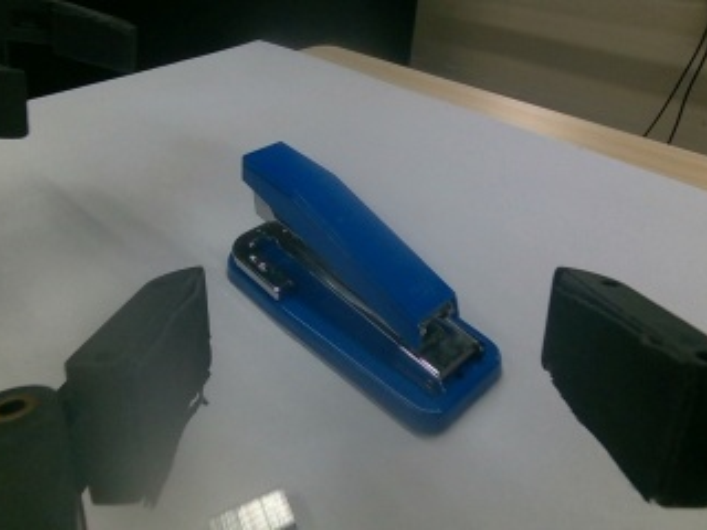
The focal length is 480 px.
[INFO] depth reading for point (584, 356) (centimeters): 8.0
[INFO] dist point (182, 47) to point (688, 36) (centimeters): 111.5
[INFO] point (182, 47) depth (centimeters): 82.9
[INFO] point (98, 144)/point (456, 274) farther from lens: point (98, 144)
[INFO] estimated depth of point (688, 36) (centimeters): 112.4
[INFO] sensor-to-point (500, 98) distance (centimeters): 48.0
